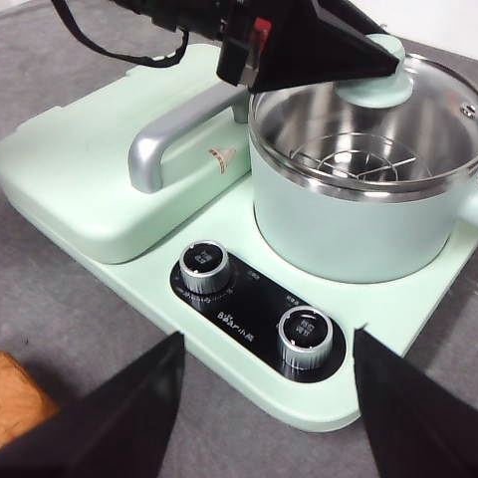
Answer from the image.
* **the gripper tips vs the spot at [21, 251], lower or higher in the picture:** lower
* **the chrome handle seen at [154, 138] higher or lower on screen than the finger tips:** higher
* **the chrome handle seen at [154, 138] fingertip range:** 8.8 inches
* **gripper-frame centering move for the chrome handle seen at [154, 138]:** 3.1 inches to the left / 0.9 inches up
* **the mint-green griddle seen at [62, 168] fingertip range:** 11.2 inches
